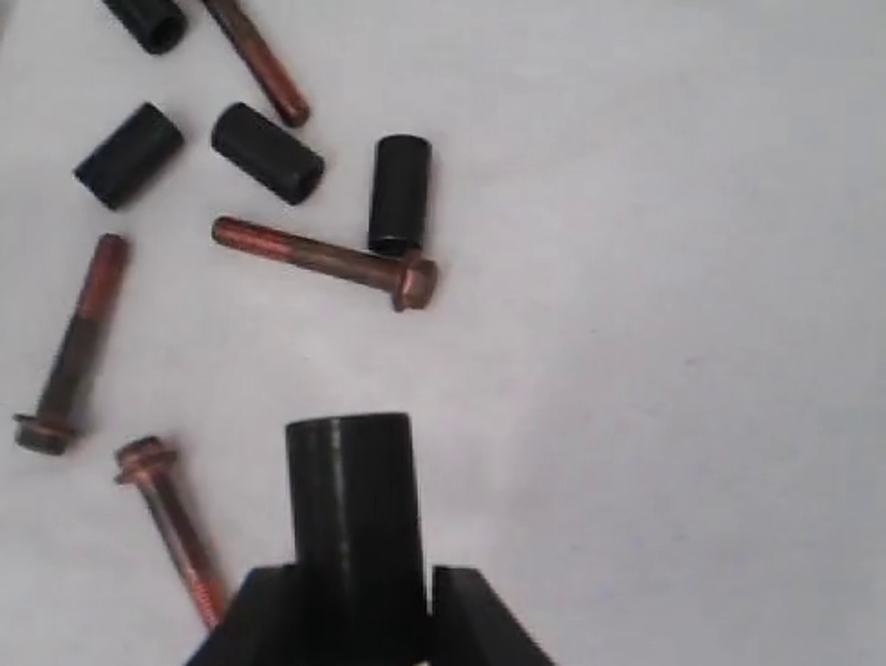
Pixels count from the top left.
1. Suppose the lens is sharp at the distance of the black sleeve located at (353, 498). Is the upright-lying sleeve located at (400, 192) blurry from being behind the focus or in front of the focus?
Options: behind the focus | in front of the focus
behind the focus
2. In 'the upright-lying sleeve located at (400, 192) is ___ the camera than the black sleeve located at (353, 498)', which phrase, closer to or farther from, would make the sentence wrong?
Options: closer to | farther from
closer to
